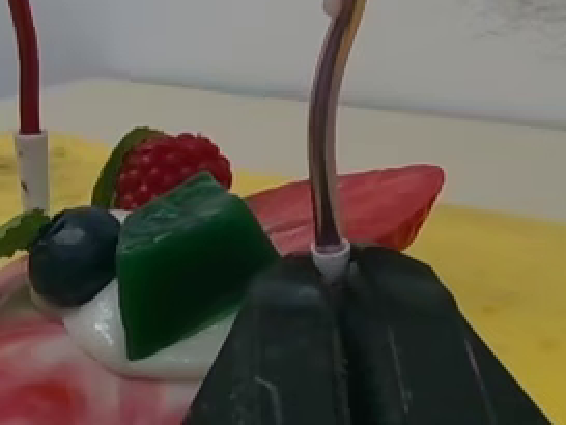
(1) which one closer to camera, the spot at (158, 326) or the spot at (492, 297)?
Solution: Measured from the camera, the closer of the spot at (158, 326) and the spot at (492, 297) is the spot at (158, 326).
(2) What's the depth of the spot at (40, 241) in this frame?
Solution: The spot at (40, 241) appears at a camera distance of 11.6 cm.
(3) Give me the range from the camera to the spot at (289, 208).
Solution: From where the picture was taken, the spot at (289, 208) is about 12.9 cm away.
(4) So how far away from us is the spot at (365, 276) in this picture?
Solution: The spot at (365, 276) appears at a camera distance of 8.9 cm.
(5) How far back from the lens is the spot at (316, 212)?
Solution: The spot at (316, 212) is at a depth of 10.3 cm.
(6) From where this photo was taken, how far away is the spot at (283, 365)?
Solution: The spot at (283, 365) lies at roughly 7.0 cm from the camera.
(7) What is the distance between the spot at (289, 208) and the spot at (40, 241), measured point to point?
Solution: The spot at (289, 208) and the spot at (40, 241) are 3.9 cm apart.
(8) Find the real distance, not the image one, between the spot at (365, 276) and the spot at (283, 365).
Solution: The estimated distance from the spot at (283, 365) to the spot at (365, 276) is 2.2 cm.
